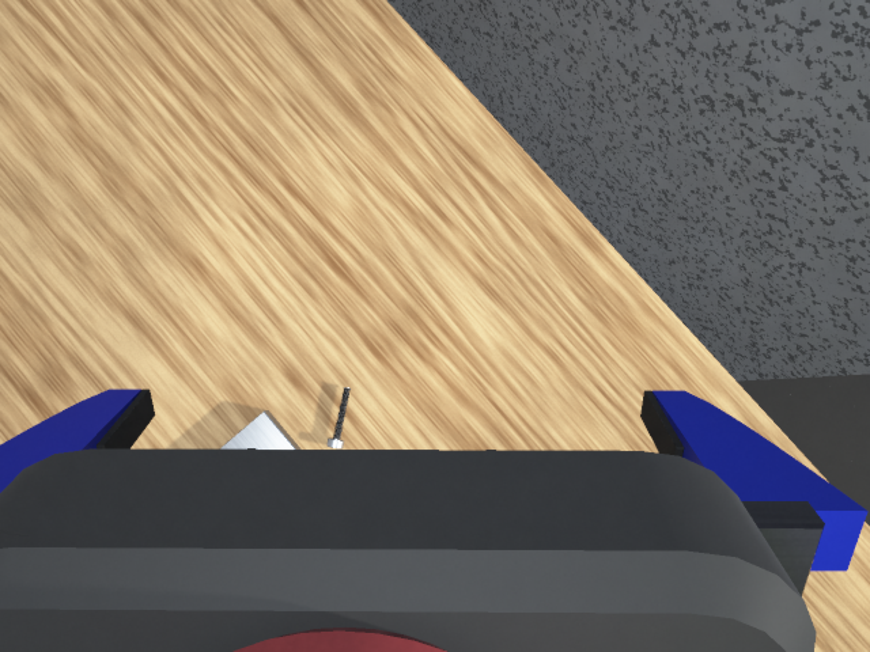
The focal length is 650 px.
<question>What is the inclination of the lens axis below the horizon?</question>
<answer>84°</answer>
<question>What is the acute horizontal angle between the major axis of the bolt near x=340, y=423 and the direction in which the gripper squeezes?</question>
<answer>79°</answer>
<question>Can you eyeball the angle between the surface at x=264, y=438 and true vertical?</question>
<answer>90°</answer>
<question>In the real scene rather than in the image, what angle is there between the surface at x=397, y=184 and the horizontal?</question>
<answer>0°</answer>
